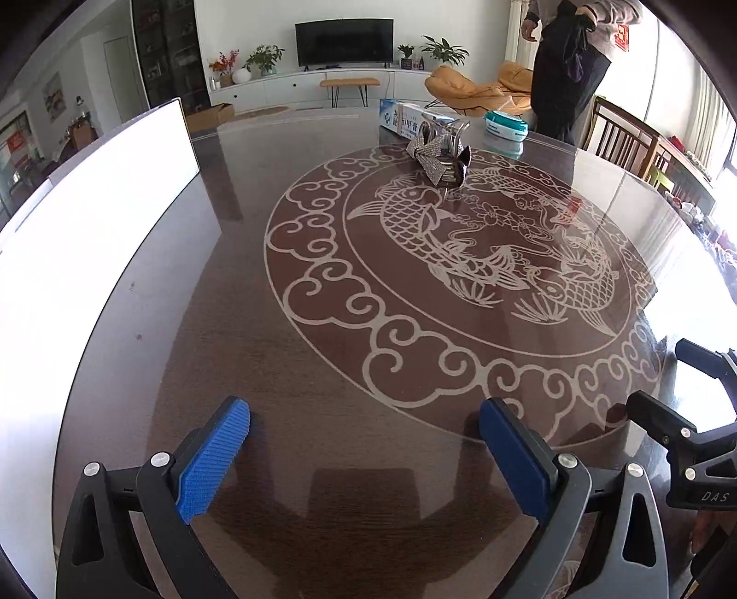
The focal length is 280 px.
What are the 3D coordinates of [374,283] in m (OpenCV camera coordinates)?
(0.008, -0.020, 0.157)

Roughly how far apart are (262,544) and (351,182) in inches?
10.07

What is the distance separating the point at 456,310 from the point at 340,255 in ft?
0.252

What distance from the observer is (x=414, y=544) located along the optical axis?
84 mm

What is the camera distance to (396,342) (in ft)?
0.446

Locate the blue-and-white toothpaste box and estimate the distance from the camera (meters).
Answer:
(401, 119), 0.273 meters

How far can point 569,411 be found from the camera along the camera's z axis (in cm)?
11.0

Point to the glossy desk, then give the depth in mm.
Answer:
(286, 350), 134 mm

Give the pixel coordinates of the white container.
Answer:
(92,221)

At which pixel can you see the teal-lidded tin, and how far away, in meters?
(505,126), 0.314 meters

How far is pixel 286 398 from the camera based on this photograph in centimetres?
12.0

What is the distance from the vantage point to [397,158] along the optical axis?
256 millimetres

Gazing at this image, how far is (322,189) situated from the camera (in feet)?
0.718

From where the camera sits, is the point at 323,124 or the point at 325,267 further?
the point at 323,124

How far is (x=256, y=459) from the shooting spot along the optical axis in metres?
0.104

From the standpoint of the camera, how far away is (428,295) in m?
0.152

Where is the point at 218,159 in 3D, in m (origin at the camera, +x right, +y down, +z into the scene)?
(-0.182, -0.205, 0.287)

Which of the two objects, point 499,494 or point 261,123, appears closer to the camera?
point 499,494

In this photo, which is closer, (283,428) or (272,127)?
(283,428)

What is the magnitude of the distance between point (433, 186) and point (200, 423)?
24.2 cm

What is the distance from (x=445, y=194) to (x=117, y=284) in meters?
0.283
